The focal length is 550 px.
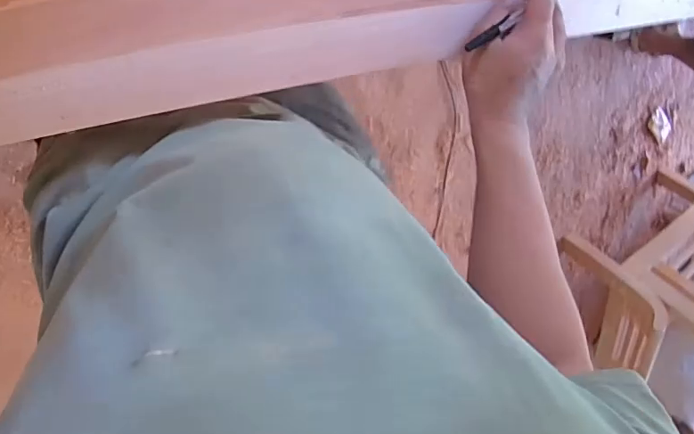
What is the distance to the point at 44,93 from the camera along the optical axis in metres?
0.35

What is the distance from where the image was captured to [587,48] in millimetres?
1731

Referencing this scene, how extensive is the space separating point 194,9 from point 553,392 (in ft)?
1.12

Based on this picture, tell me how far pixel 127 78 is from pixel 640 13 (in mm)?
611

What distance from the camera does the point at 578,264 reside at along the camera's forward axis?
218.1cm

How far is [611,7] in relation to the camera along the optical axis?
1.858ft

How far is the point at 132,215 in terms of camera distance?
329mm

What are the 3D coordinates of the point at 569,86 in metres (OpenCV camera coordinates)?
(0.826, -0.424, 1.829)

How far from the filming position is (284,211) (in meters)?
0.32

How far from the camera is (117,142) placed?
42.1 cm

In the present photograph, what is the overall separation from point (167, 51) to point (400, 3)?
0.20 m

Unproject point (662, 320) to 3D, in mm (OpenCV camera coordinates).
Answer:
(1132, 382, 1665)

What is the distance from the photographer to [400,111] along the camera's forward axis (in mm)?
1546

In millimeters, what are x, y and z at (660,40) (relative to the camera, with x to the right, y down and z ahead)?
(1260, -588, 1781)

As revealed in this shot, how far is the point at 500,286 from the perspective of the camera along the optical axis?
43.0 cm
